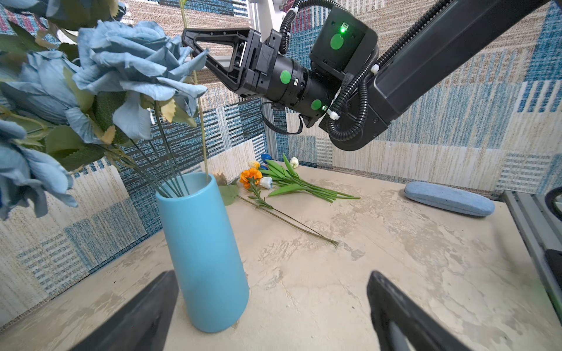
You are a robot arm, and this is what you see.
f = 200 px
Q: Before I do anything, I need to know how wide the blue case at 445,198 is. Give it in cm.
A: roughly 5.4 centimetres
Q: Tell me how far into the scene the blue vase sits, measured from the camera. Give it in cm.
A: roughly 23.4 centimetres
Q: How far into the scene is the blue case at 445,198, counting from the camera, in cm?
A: roughly 45.4 centimetres
